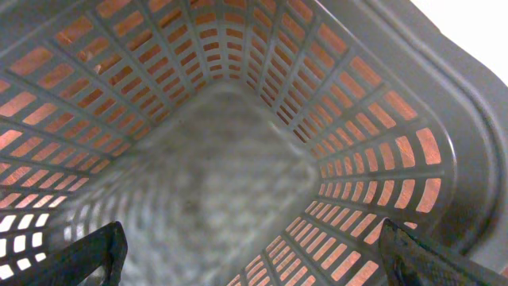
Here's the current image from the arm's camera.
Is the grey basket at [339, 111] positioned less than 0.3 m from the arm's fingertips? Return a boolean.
true
